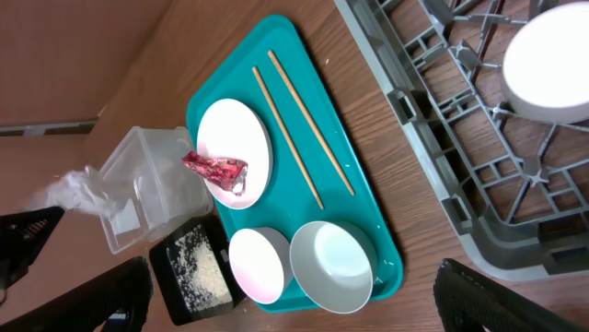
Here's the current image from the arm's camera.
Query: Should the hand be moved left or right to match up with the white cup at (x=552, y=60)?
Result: right
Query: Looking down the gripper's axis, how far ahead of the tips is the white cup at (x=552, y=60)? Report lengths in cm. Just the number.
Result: 10.7
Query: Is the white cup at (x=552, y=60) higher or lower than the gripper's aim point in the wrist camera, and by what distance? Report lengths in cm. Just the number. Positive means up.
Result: 5.5
